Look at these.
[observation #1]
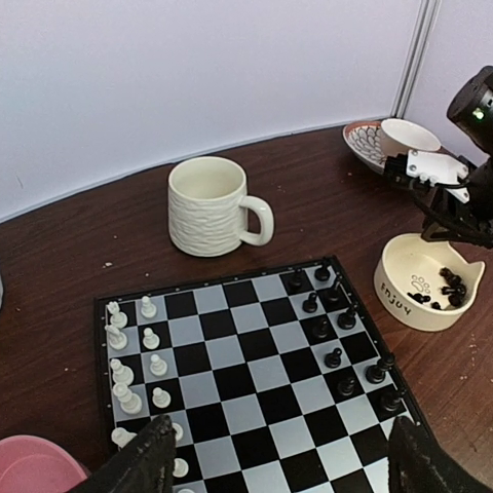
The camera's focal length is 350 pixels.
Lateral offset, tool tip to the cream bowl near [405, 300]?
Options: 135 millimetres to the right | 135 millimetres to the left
135 millimetres to the right
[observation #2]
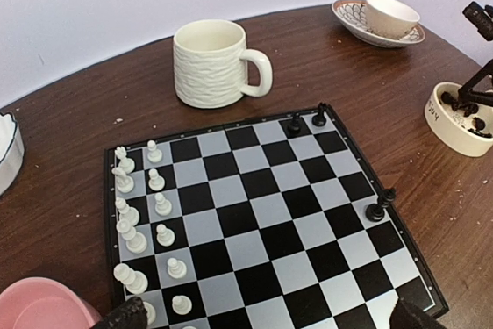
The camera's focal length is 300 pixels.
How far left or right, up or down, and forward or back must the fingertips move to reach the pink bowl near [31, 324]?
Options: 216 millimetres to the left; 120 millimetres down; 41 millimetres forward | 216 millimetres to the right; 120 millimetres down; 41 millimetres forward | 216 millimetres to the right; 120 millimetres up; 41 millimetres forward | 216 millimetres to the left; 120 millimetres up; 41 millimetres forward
216 millimetres to the left; 120 millimetres down; 41 millimetres forward
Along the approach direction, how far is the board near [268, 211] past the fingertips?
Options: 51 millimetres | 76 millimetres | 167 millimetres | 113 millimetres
167 millimetres
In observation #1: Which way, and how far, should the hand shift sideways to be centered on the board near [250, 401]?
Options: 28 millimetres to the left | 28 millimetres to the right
28 millimetres to the left
